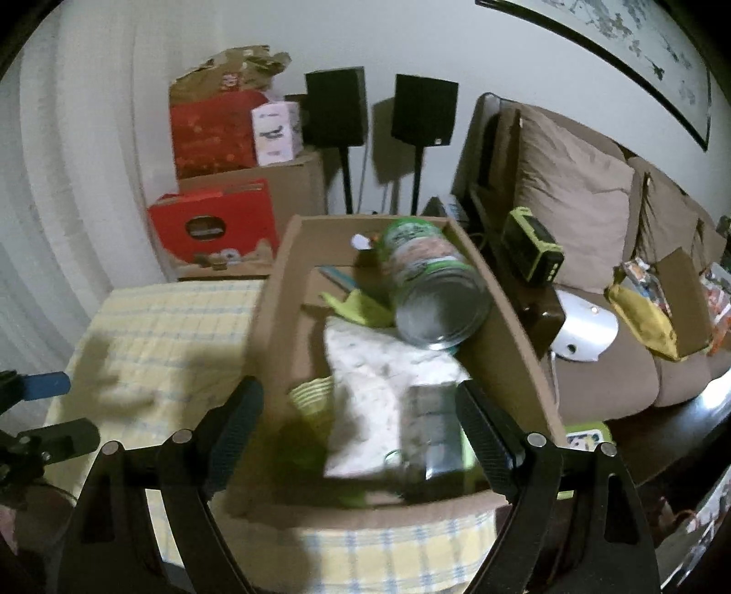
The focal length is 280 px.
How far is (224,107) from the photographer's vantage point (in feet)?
1.61

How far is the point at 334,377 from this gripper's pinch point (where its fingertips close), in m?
0.11

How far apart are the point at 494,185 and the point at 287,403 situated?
89.1 cm

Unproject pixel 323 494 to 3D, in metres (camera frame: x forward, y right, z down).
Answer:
(0.202, -0.031, 0.165)

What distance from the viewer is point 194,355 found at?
0.31m

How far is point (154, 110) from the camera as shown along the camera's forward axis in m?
0.42

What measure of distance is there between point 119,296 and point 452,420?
22.43 inches

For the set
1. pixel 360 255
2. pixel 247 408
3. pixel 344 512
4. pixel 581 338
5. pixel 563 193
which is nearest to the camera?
pixel 247 408

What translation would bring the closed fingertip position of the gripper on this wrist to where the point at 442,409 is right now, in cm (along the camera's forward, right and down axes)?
(8.5, 6.8, 5.1)

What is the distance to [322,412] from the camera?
0.23 metres

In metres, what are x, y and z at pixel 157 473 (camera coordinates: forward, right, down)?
(0.050, -0.053, 0.045)

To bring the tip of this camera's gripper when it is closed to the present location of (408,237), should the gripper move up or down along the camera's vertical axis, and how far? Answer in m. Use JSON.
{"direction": "up", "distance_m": 0.110}

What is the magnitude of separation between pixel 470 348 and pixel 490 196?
2.292 ft

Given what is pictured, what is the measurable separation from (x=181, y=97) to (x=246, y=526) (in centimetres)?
83.9

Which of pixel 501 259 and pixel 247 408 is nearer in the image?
pixel 247 408

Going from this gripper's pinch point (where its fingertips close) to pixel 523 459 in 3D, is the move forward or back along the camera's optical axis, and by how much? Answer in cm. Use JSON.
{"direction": "back", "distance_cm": 6.8}

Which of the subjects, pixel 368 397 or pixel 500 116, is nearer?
pixel 368 397

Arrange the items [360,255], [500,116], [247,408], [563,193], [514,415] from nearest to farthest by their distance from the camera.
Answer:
[247,408]
[514,415]
[360,255]
[563,193]
[500,116]

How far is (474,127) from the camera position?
80.3 centimetres

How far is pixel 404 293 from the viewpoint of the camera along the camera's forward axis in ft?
0.83

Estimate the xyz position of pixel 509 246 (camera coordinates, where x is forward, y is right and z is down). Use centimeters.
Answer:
(50.0, 30.4, -11.6)

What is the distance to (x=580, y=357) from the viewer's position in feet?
1.57

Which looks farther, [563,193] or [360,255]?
[563,193]

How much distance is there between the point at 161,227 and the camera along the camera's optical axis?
574 millimetres

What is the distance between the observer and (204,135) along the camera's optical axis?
52.4cm

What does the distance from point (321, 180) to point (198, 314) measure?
610mm

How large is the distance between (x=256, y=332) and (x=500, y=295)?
0.766ft
